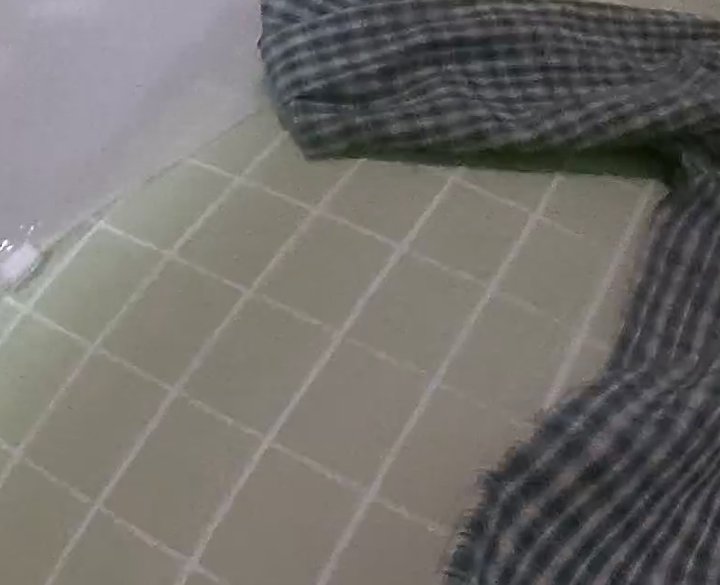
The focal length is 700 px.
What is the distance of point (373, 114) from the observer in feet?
1.019

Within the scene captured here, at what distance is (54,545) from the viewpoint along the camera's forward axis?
8.13 inches

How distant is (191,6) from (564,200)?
0.261 metres

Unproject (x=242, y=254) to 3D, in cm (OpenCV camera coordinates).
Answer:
(-4.8, -1.7, 28.2)

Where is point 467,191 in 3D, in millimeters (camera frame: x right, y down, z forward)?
(47, -47, 313)

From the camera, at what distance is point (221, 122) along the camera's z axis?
1.100 ft

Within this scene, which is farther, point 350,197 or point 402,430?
point 350,197

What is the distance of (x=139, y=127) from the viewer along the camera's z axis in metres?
0.335

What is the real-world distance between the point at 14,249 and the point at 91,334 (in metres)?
0.069

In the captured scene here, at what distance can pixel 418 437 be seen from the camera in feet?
0.787

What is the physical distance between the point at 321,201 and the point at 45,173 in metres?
0.141

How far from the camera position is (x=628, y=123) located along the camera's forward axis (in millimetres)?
306

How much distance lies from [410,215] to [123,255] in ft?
0.402

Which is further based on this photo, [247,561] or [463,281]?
[463,281]

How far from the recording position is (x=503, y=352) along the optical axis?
265mm

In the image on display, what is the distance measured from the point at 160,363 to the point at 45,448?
0.052 metres

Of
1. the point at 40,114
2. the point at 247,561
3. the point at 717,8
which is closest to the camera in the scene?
the point at 247,561

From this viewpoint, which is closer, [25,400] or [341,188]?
[25,400]

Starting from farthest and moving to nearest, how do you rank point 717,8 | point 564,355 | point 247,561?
point 717,8 > point 564,355 > point 247,561

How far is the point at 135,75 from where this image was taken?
362mm

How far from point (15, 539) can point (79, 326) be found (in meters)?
0.085

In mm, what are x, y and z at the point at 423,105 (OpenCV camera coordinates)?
(26, -87, 313)

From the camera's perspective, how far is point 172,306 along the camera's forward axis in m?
0.265
